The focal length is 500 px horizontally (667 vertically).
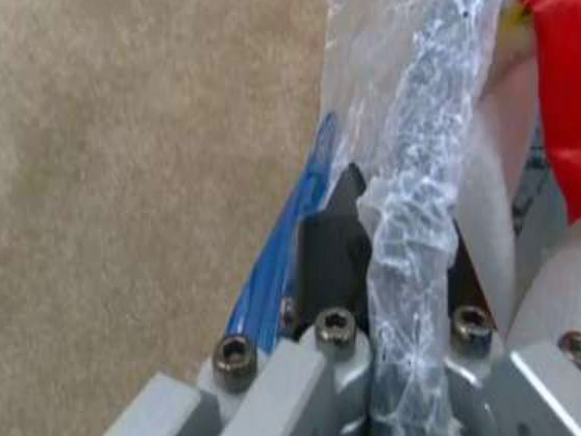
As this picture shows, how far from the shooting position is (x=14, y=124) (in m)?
0.445

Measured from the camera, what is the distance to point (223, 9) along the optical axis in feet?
1.814

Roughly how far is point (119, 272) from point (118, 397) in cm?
7.6

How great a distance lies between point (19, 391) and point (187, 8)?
32.3 cm

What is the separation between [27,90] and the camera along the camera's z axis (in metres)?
0.460

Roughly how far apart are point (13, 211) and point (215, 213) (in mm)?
159

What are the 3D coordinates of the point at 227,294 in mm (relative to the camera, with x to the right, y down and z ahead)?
(-52, 48, 429)

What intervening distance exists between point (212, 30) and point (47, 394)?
0.309m

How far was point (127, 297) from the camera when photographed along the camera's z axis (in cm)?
41.0

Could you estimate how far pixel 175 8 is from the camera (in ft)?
1.764

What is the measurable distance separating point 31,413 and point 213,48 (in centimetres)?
30.4

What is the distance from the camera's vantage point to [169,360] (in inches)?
15.66

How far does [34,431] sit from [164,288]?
0.117 m

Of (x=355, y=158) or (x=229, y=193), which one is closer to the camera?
(x=355, y=158)

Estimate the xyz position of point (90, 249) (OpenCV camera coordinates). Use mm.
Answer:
(-160, 19, 417)

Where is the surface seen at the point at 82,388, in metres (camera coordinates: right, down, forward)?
(-0.150, 0.093, 0.376)

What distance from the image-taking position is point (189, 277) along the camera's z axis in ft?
1.402

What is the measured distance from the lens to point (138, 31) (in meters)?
0.515

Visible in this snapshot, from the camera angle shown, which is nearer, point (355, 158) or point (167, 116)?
point (355, 158)

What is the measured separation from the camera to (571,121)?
12.2 centimetres
